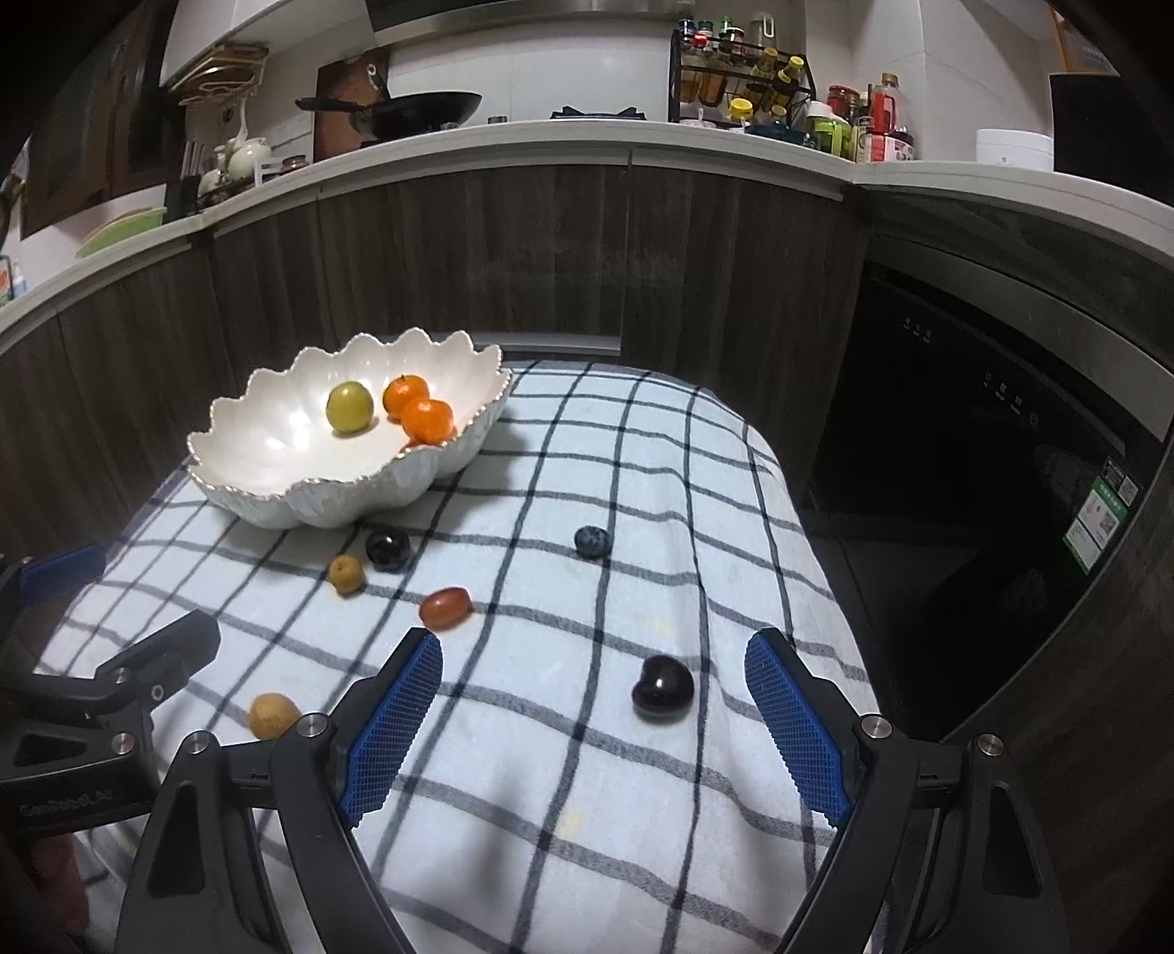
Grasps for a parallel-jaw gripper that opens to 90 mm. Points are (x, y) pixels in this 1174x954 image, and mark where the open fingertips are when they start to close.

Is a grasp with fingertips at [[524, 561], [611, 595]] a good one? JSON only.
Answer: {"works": false, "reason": "misses"}

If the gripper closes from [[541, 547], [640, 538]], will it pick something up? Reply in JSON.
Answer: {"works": true}

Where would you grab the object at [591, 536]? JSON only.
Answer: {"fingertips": [[561, 531], [626, 564]]}

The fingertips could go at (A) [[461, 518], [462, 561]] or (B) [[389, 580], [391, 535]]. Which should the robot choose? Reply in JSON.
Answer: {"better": "B", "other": "misses"}

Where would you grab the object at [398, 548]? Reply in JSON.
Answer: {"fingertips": [[342, 552], [445, 557]]}

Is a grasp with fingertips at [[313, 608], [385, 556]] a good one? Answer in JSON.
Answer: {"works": false, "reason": "blocked"}

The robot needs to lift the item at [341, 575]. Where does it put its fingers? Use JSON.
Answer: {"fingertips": [[320, 590], [379, 582]]}

